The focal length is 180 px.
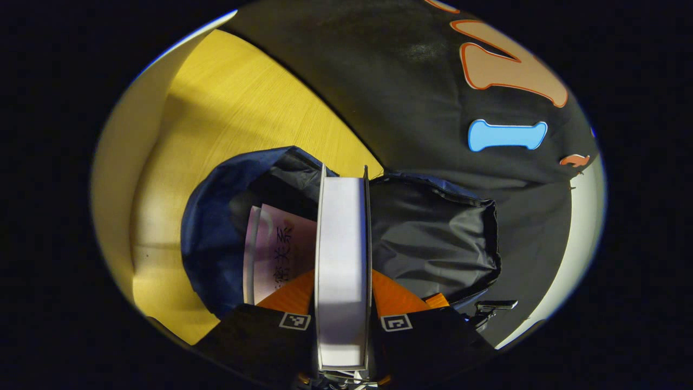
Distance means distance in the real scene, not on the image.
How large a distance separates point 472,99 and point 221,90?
44.2 centimetres

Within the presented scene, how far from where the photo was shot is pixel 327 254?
4.38 inches

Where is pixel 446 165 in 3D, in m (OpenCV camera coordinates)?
(0.351, -0.126, 0.523)

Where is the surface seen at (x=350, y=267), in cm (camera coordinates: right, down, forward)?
(0.3, 5.3, 10.7)

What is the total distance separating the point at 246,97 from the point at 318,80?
0.145m

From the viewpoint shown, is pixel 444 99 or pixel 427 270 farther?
pixel 444 99

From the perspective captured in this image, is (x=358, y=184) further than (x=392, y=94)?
No

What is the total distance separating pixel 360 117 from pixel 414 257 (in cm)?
36.4

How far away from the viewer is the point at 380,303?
0.086 m

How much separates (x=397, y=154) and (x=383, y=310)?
53.9cm

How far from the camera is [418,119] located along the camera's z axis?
13.56 inches

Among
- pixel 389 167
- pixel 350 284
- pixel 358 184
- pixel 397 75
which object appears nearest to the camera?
pixel 350 284

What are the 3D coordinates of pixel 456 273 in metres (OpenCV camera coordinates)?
(0.126, 0.098, 0.149)

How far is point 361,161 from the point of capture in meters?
0.522

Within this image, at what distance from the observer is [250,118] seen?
0.212 m

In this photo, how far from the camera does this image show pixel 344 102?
1.067ft

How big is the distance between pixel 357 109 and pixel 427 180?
11.00 inches

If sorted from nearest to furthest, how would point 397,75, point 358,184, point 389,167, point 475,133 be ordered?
1. point 358,184
2. point 397,75
3. point 475,133
4. point 389,167

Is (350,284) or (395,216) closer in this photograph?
(350,284)

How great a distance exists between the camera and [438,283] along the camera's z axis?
0.151 meters

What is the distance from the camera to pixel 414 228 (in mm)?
169

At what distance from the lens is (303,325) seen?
0.187 ft

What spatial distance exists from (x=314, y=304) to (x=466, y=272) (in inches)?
6.76
